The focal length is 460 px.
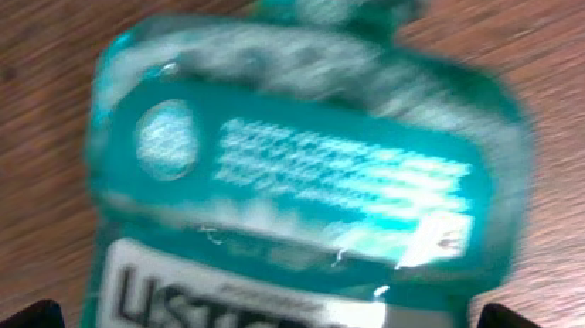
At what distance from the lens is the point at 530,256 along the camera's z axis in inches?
4.11

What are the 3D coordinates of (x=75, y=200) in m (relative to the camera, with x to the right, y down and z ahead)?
(-0.054, 0.009, 0.112)

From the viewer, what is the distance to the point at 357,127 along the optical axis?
2.69 inches

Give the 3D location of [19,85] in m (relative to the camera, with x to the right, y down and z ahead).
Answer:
(-0.069, -0.020, 0.112)

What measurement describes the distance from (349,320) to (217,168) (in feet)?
0.098

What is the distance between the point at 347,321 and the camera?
0.226ft

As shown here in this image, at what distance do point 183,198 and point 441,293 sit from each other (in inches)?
1.66

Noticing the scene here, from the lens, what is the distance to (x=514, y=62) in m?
0.103

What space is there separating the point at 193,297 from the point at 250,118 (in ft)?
0.094

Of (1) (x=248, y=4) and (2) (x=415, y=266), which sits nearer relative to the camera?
(2) (x=415, y=266)

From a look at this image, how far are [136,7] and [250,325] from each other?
80mm

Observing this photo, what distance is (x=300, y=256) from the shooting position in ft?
0.223

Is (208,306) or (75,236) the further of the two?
(75,236)

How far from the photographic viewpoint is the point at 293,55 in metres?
0.071

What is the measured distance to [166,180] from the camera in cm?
6.9

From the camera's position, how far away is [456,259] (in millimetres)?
71

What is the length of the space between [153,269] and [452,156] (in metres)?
0.048

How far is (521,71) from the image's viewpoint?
4.04 inches

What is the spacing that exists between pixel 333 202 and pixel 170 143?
0.026 meters

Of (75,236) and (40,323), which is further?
(75,236)

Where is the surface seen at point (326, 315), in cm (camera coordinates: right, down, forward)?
(0.5, 2.3, 6.9)
